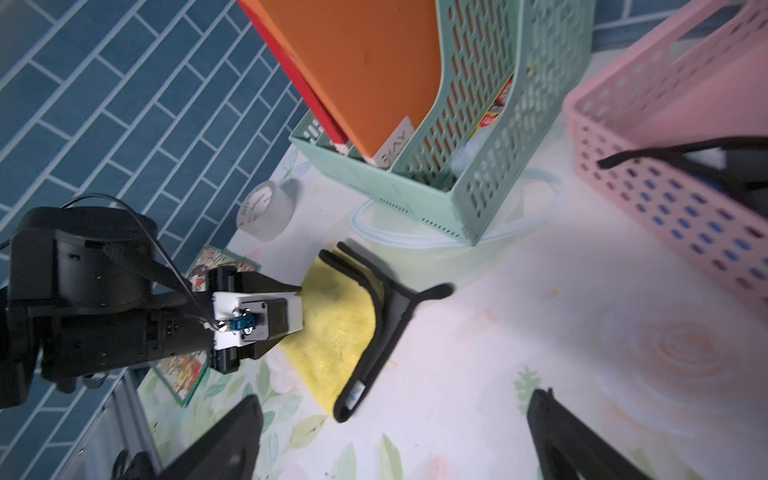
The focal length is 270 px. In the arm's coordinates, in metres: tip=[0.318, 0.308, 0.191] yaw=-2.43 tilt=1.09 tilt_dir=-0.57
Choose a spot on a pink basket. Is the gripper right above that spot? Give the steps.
Pink basket: at (657, 99)
Going straight down, the gripper lands at: (488, 418)
Offset right in the image ≈ 0.200 m
Offset up in the image ≈ 0.235 m
Image right, in the arm's axes = (cos(yaw), sin(yaw)) = (cos(-2.43), sin(-2.43)) = (-0.757, -0.653)
Image up, in the arm's axes = (-sin(yaw), cos(yaw)) = (0.653, -0.757)
Move = offset right × image right + offset up × image up = 0.200 × (-0.757, -0.653) + 0.235 × (0.653, -0.757) = (0.002, -0.308) m
Goal = tip + move = (0.318, 0.308) + (0.002, -0.308) = (0.320, 0.000) m
Distance to move = √(0.002² + (-0.308)²) = 0.308 m
Lined up (within 0.02 m)? 0.308 ≥ 0.02, so no
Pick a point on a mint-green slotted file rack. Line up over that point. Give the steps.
Mint-green slotted file rack: at (500, 37)
Going straight down, the gripper lands at: (488, 418)
Offset right in the image ≈ 0.094 m
Offset up in the image ≈ 0.355 m
Image right, in the arm's axes = (cos(yaw), sin(yaw)) = (cos(-2.43), sin(-2.43)) = (-0.757, -0.653)
Image up, in the arm's axes = (-sin(yaw), cos(yaw)) = (0.653, -0.757)
Move = offset right × image right + offset up × image up = 0.094 × (-0.757, -0.653) + 0.355 × (0.653, -0.757) = (0.161, -0.330) m
Goal = tip + move = (0.318, 0.308) + (0.161, -0.330) = (0.479, -0.022) m
Distance to move = √(0.161² + (-0.330)²) = 0.367 m
Already lined up (within 0.02 m)? 0.367 ≥ 0.02, so no
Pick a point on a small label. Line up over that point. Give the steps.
Small label: at (385, 157)
Going straight down, the gripper lands at: (488, 418)
Offset right in the image ≈ -0.052 m
Offset up in the image ≈ 0.231 m
Image right, in the arm's axes = (cos(yaw), sin(yaw)) = (cos(-2.43), sin(-2.43)) = (-0.757, -0.653)
Image up, in the arm's axes = (-sin(yaw), cos(yaw)) = (0.653, -0.757)
Move = offset right × image right + offset up × image up = -0.052 × (-0.757, -0.653) + 0.231 × (0.653, -0.757) = (0.190, -0.141) m
Goal = tip + move = (0.318, 0.308) + (0.190, -0.141) = (0.508, 0.167) m
Distance to move = √(0.190² + (-0.141)²) = 0.237 m
Already lined up (within 0.02 m)? 0.237 ≥ 0.02, so no
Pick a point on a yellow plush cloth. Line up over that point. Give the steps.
Yellow plush cloth: at (324, 351)
Going straight down, the gripper lands at: (488, 418)
Offset right in the image ≈ -0.178 m
Offset up in the image ≈ 0.065 m
Image right, in the arm's axes = (cos(yaw), sin(yaw)) = (cos(-2.43), sin(-2.43)) = (-0.757, -0.653)
Image up, in the arm's axes = (-sin(yaw), cos(yaw)) = (0.653, -0.757)
Move = offset right × image right + offset up × image up = -0.178 × (-0.757, -0.653) + 0.065 × (0.653, -0.757) = (0.177, 0.067) m
Goal = tip + move = (0.318, 0.308) + (0.177, 0.067) = (0.495, 0.375) m
Distance to move = √(0.177² + 0.067²) = 0.189 m
Already lined up (within 0.02 m)? 0.189 ≥ 0.02, so no
